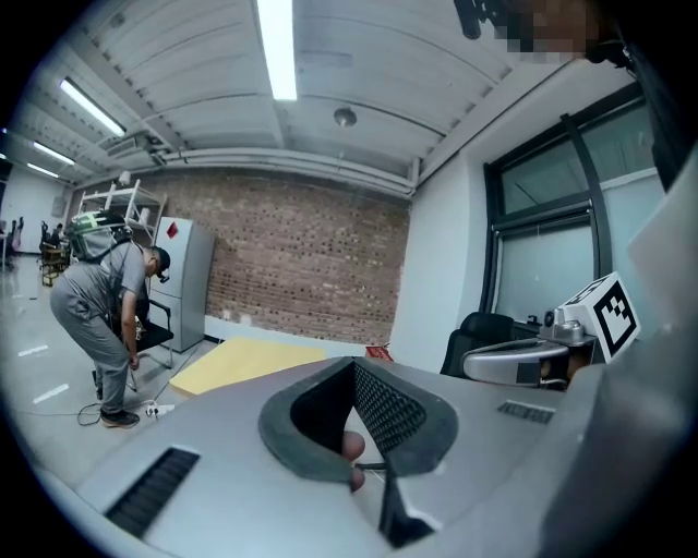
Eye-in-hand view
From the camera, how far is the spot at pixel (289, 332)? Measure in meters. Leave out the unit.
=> 1.961
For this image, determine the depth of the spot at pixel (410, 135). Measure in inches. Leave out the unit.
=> 55.0
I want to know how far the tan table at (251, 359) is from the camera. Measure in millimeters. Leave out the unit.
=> 682
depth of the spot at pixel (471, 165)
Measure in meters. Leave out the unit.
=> 1.144
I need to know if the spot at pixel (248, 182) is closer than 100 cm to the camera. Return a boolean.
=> False
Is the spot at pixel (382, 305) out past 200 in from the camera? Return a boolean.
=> False
